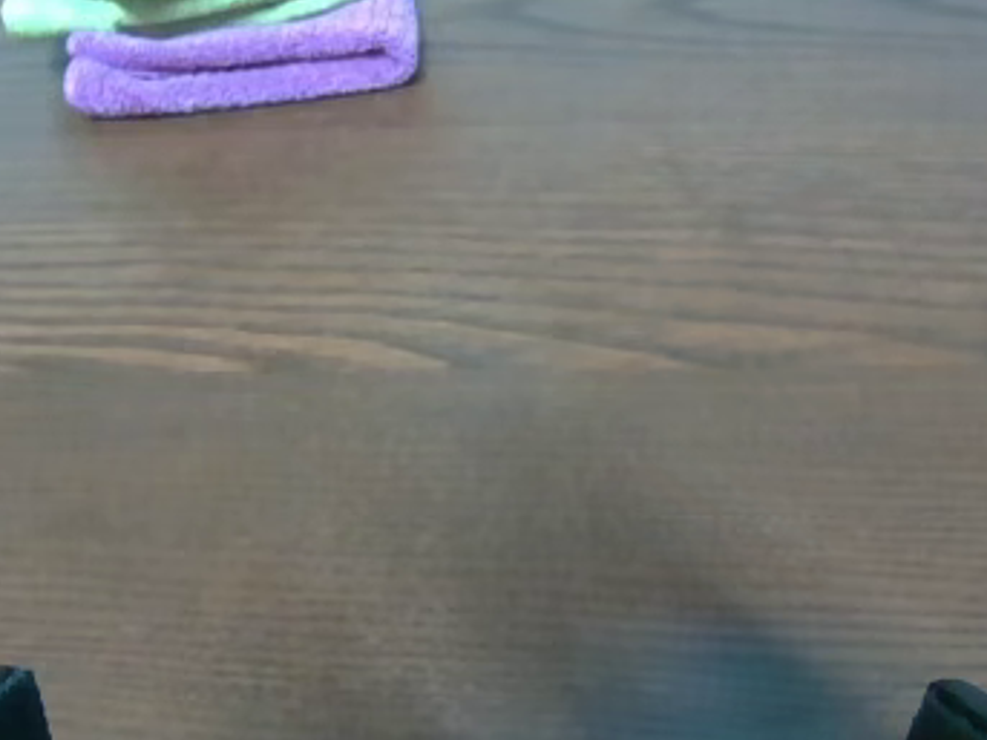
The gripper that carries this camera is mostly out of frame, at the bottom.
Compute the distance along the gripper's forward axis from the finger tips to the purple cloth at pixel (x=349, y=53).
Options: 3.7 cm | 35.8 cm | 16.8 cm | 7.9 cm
35.8 cm
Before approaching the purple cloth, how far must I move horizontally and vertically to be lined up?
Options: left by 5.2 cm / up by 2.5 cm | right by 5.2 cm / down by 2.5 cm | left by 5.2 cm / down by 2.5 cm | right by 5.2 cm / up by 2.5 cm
left by 5.2 cm / up by 2.5 cm
